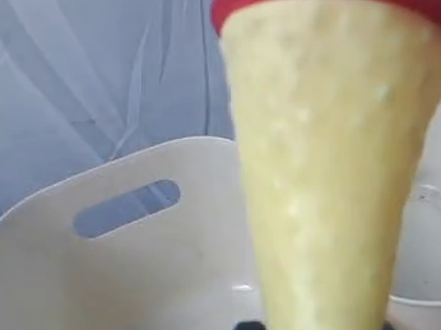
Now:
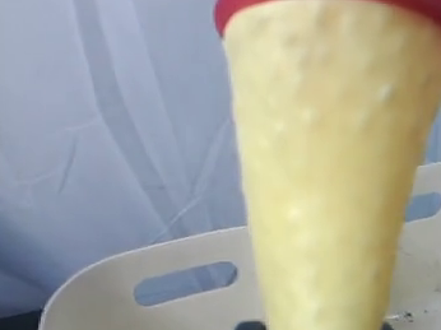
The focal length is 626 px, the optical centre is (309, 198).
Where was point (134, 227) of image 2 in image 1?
[72, 169]
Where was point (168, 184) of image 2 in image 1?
[98, 117]
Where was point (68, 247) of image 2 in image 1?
[7, 201]
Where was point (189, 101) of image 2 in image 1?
[99, 22]
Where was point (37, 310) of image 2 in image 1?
hidden
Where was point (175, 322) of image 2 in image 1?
[124, 251]
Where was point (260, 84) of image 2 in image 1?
moved
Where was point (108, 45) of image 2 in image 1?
out of view
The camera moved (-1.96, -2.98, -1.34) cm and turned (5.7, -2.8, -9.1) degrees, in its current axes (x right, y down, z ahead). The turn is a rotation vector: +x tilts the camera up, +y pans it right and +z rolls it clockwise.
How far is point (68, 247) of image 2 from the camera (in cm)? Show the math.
Same point in image 1: (7, 201)
Lens distortion: small
Without the rotation = (7, 201) rotated by (-5.7, 2.8, 9.1) degrees = (42, 218)
Disparity in y = 218 − 247 = -29 px
Pixels from centre = 218 − 198 = 20 px
Depth = (focal length × move down − pixels from centre × move ahead) / disparity = (626 × (-2.98) − 20 × (-1.34)) / (-29) = (-1865.48 − (-26.8)) / (-29) = -1838.68 / (-29) = 63.4 cm
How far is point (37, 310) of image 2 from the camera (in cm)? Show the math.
Same point in image 1: hidden, so can't triangulate
Depth by eye ≈ 84.3 cm
